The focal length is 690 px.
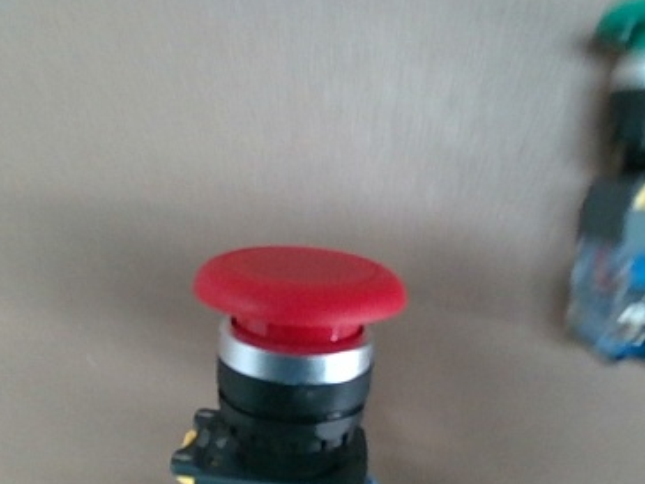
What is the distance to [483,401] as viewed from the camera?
0.589 ft

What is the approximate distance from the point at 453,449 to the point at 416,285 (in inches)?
1.83

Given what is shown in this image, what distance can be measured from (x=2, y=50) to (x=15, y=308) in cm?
6.9

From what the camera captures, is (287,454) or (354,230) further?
(354,230)

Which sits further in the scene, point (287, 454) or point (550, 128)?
point (550, 128)

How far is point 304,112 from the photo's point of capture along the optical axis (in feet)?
0.584

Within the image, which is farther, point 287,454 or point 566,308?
point 566,308

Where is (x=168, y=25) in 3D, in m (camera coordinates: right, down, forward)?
(-0.039, -0.055, 0.179)

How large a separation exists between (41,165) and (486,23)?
0.121 m

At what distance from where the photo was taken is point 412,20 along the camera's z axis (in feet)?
0.569

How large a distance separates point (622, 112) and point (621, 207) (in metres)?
0.021

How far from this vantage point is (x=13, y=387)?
0.192 metres

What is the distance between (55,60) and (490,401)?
0.145 meters

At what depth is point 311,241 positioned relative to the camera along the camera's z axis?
0.181 metres

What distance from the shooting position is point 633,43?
0.150 metres

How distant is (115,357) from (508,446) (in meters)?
0.110

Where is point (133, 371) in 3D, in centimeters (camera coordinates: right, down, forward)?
(-5.2, 3.6, 18.8)

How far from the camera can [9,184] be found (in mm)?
187

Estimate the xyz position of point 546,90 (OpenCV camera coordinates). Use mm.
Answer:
(56, -37, 171)

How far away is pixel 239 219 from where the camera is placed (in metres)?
0.182

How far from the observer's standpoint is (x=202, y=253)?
184mm
